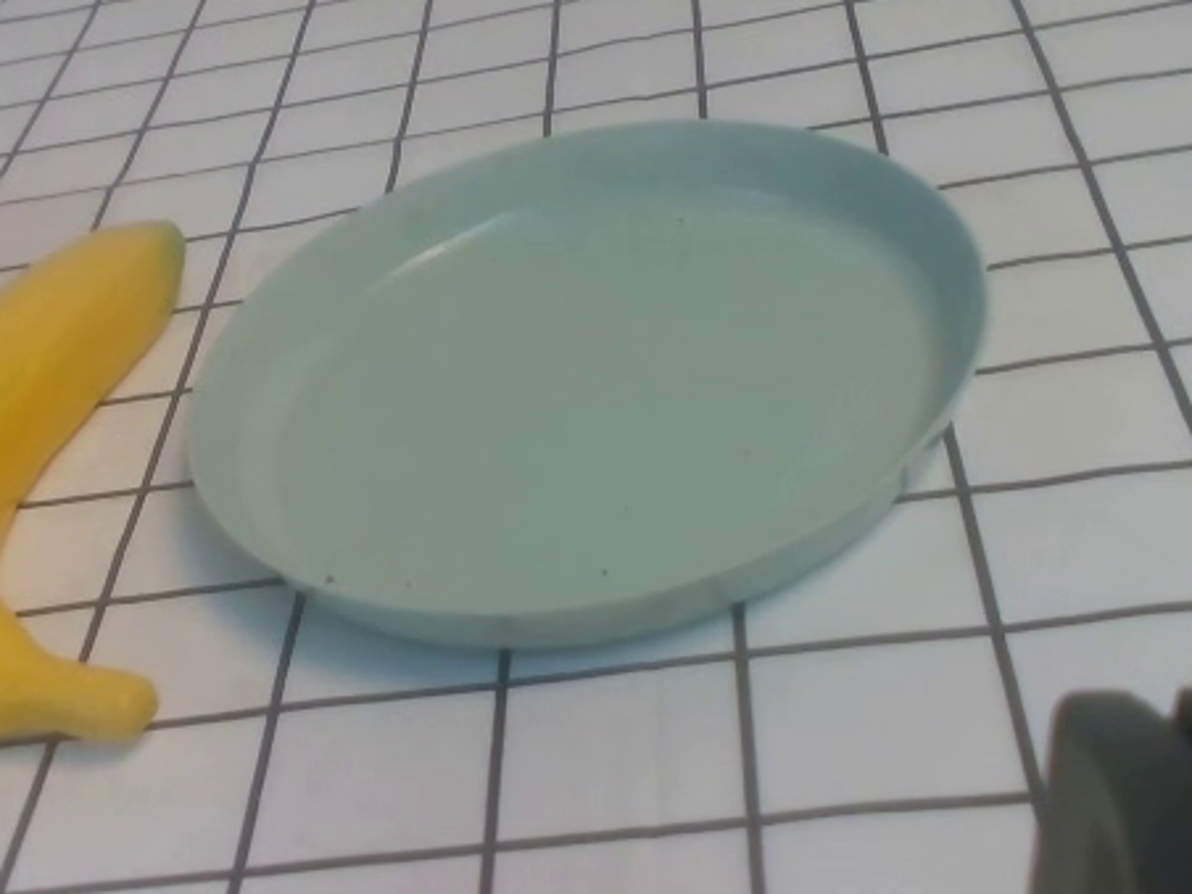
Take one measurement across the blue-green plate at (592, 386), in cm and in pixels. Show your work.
Actual span ≈ 19.4 cm
Edge pixels: (195, 480), (983, 294)
Span in the image = √((983 − 195)² + (480 − 294)²) = 810 px
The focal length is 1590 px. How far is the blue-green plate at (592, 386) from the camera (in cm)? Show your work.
Distance = focal length × actual span ÷ span in the image = 1590 × 19.4 ÷ 810 = 38.1 cm
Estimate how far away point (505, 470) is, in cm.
38.7
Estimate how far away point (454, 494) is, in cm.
38.4
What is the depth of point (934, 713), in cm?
30.8
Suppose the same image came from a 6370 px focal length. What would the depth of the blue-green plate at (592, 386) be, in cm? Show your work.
Distance = focal length × actual span ÷ span in the image = 6370 × 19.4 ÷ 810 = 152.6 cm
